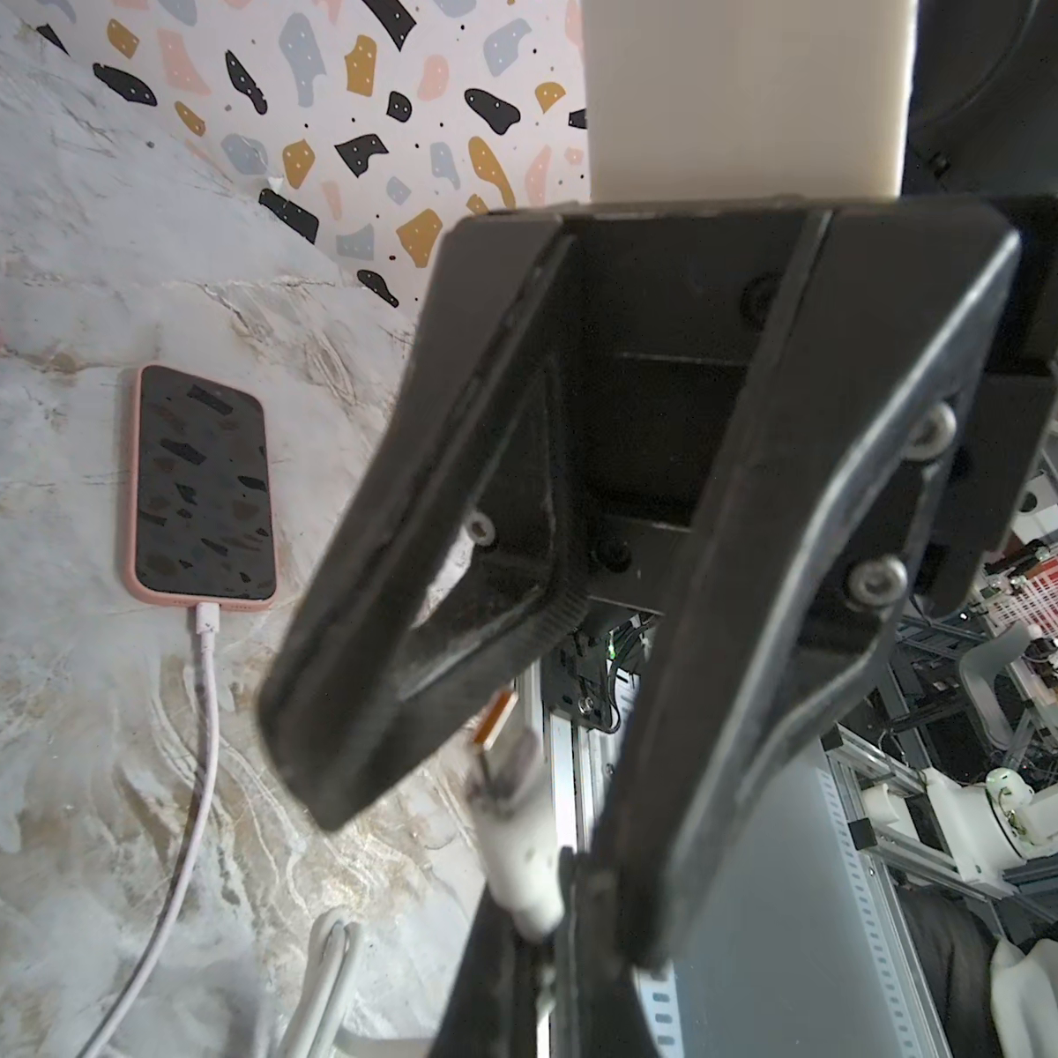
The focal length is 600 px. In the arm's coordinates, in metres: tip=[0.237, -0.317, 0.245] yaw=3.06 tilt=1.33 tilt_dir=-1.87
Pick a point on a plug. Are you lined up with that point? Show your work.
Plug: pixel (522, 844)
Spot straight below the gripper: (140, 1052)
Gap right in the picture ≈ -0.026 m (measured in the arm's xy plane; from this camera angle, the point appears right of the landing spot)
Gap up in the picture ≈ -0.006 m (measured in the arm's xy plane; from this camera angle, the point appears above the landing spot)
Picture right, in the arm's axes = (cos(yaw), sin(yaw)) = (cos(3.06), sin(3.06)) = (-0.997, 0.082)
Picture up, in the arm's axes = (-sin(yaw), cos(yaw)) = (-0.082, -0.997)
Move = gap right × picture right + gap up × picture up = -0.026 × (-0.997, 0.082) + (-0.006) × (-0.082, -0.997) = (0.026, 0.004) m
Goal = tip + move = (0.237, -0.317) + (0.026, 0.004) = (0.263, -0.313) m
Distance to move = √(0.026² + 0.004²) = 0.026 m
Lined up (within 0.02 m)? 0.026 ≥ 0.02, so no
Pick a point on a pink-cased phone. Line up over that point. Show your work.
Pink-cased phone: pixel (204, 488)
Spot straight below the gripper: (140, 1052)
Gap right in the picture ≈ -0.074 m (measured in the arm's xy plane; from this camera angle, the point appears right of the landing spot)
Gap up in the picture ≈ 0.235 m
Picture right, in the arm's axes = (cos(yaw), sin(yaw)) = (cos(3.06), sin(3.06)) = (-0.997, 0.082)
Picture up, in the arm's axes = (-sin(yaw), cos(yaw)) = (-0.082, -0.997)
Move = gap right × picture right + gap up × picture up = -0.074 × (-0.997, 0.082) + 0.235 × (-0.082, -0.997) = (0.055, -0.240) m
Goal = tip + move = (0.237, -0.317) + (0.055, -0.240) = (0.292, -0.557) m
Distance to move = √(0.055² + (-0.240)²) = 0.246 m
Lined up to begin with (within 0.02 m)? 0.246 ≥ 0.02, so no
